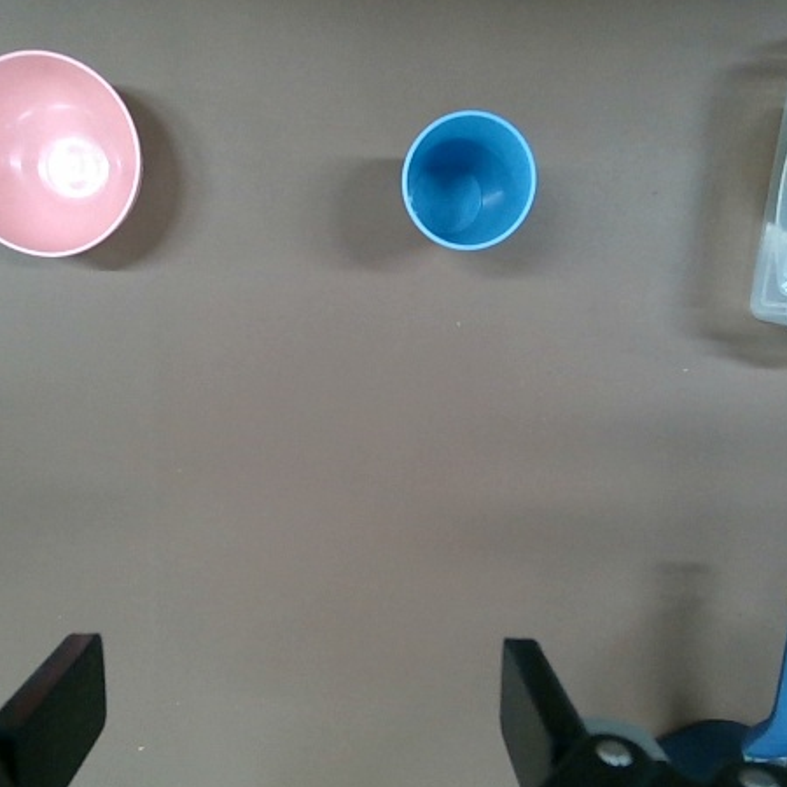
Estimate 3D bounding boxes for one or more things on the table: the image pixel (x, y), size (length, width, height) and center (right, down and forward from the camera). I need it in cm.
1. blue cup: [469, 181], [8.5, 7.3, 9.3], [4.9, -14.6, 47.8] cm

